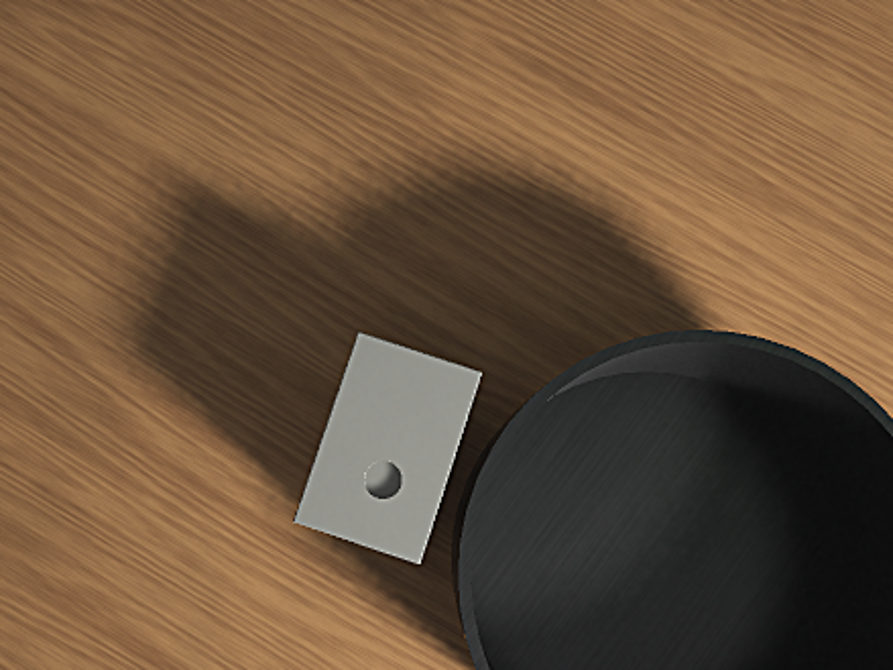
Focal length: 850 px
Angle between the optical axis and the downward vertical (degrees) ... 11
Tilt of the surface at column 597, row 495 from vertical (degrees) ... 90
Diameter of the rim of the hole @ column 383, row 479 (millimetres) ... 14
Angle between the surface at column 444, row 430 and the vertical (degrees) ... 90
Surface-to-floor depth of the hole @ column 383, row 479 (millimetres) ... 4
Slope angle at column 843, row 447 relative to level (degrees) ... 89
